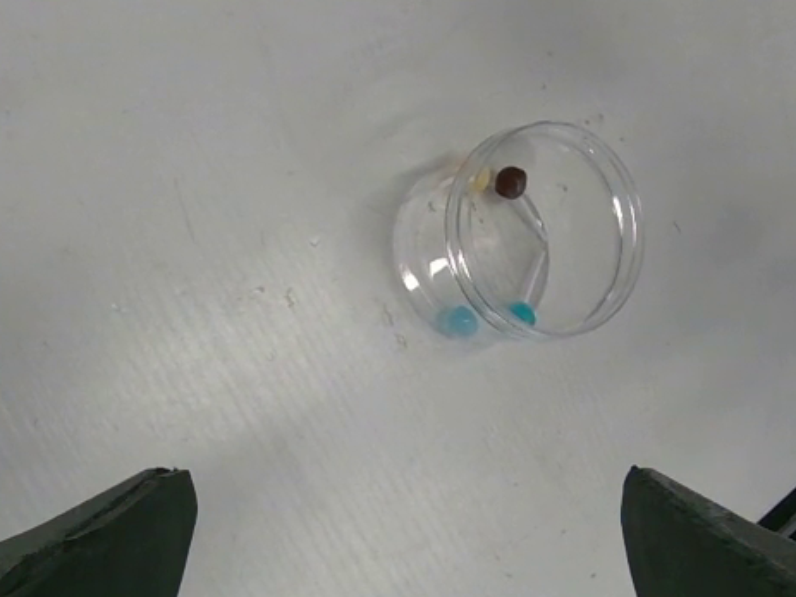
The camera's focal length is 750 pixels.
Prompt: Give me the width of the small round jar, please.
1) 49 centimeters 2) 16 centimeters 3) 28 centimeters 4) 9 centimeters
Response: 4

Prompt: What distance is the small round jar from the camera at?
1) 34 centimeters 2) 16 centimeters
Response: 1

